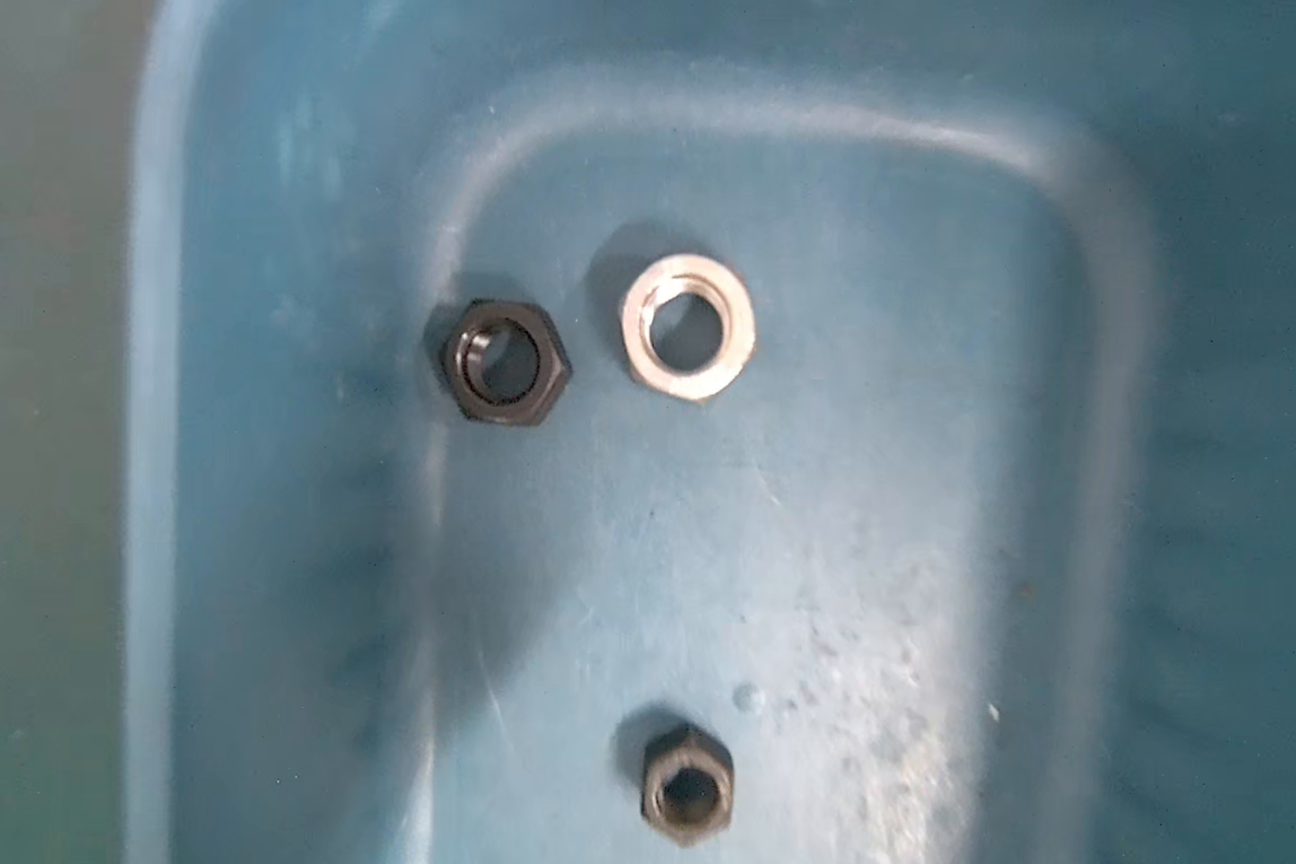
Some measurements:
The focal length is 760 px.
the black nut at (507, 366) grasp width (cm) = 2.3
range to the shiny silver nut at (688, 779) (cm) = 15.2
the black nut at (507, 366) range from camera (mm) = 140
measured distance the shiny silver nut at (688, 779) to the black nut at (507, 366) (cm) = 8.3
